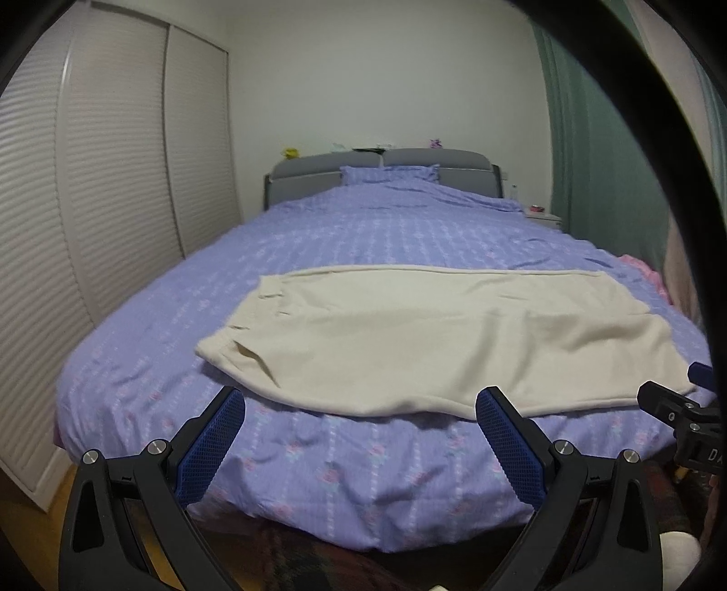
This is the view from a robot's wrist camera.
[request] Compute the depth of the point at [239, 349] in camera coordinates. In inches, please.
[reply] 15.2 inches
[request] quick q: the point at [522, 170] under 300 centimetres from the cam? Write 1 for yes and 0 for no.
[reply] 1
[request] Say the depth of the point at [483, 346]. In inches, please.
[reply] 14.3 inches
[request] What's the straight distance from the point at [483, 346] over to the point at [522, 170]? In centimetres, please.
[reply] 230.9 centimetres
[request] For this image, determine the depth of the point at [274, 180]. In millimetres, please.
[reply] 1920 millimetres
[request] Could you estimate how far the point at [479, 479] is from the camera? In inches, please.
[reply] 9.0 inches
